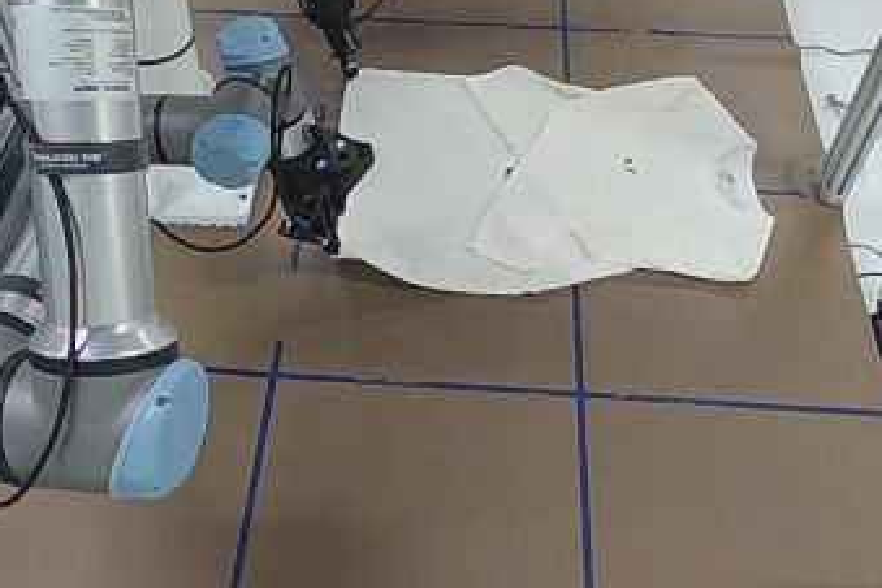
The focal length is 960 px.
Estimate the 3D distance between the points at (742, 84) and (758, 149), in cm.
17.3
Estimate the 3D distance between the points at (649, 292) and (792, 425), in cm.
26.8
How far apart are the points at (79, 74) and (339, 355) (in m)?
0.640
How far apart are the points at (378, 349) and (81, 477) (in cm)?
57.7
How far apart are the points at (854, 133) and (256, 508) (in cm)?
96.4
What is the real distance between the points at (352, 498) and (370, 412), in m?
0.127
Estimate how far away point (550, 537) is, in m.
1.121
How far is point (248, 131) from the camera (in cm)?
99.0
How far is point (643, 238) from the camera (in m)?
1.381
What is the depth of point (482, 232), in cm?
139.1
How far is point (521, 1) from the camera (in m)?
1.749
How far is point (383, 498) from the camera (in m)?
1.149
